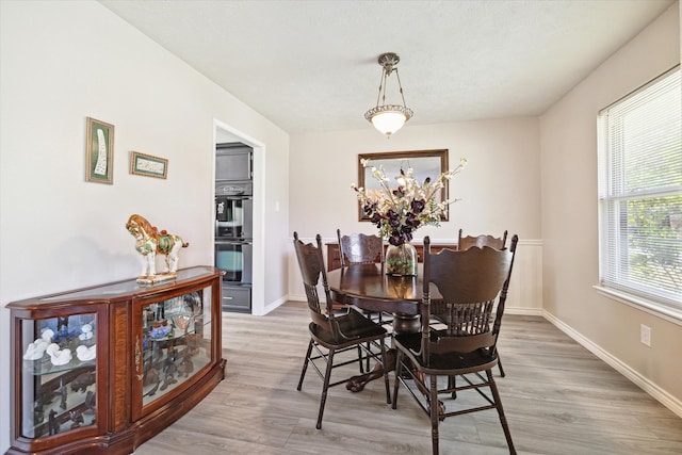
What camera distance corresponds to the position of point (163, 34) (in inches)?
85.9

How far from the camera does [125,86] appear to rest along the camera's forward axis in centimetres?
201

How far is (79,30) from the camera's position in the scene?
1730mm

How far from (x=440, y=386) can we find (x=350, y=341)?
92 cm

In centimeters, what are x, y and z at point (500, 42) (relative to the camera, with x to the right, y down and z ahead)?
(120, -139, 226)

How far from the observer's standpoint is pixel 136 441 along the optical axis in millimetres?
1572

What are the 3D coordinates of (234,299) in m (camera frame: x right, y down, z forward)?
(-1.41, 0.97, 4.02)

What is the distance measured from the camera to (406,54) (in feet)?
7.99

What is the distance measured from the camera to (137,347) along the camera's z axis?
62.7 inches

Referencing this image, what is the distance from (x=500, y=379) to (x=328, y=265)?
242cm

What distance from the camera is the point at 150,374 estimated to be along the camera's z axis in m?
1.77

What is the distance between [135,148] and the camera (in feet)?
6.86

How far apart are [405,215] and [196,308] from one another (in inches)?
62.0

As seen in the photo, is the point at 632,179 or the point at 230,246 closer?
the point at 632,179

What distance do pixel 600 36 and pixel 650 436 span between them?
103 inches

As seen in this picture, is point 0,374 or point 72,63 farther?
point 72,63

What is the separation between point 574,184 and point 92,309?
13.2 feet

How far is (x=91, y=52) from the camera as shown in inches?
70.6

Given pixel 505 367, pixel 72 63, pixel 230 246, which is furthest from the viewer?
pixel 230 246

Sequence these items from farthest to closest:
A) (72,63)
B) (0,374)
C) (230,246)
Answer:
(230,246) > (72,63) > (0,374)

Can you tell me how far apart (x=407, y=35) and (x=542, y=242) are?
10.2ft

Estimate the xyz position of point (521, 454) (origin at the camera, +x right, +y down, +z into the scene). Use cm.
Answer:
(90, 114, 151)
